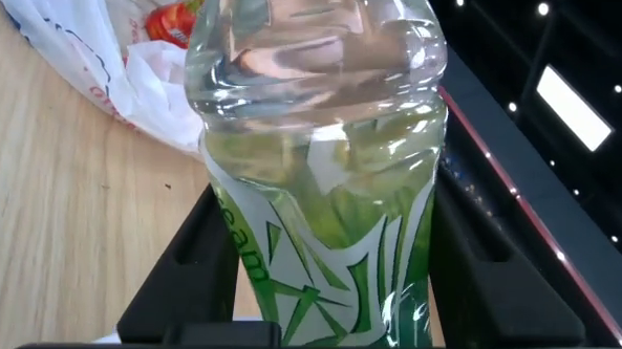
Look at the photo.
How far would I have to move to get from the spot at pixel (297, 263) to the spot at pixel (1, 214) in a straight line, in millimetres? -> ~154 mm
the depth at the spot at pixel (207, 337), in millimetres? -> ~61 mm
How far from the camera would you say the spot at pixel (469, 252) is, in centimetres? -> ~8.1 cm
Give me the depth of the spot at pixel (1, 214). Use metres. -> ~0.153 m
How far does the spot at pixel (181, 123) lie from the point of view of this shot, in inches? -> ~9.7 in
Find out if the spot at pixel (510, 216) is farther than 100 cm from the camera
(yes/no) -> yes
